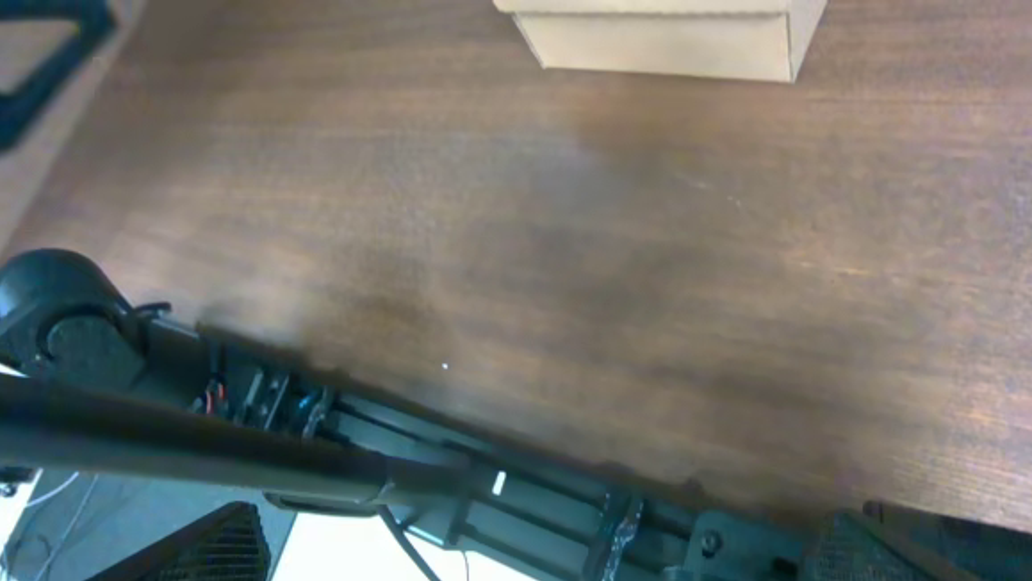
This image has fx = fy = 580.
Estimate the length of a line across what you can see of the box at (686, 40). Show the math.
Physical size ≈ 19.5 cm
Edges: (526, 40), (810, 40)
Size in pixels = 810 - 526 = 284 px
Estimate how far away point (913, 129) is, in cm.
31.5
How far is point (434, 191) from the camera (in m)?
0.459
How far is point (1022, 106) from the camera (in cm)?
29.5
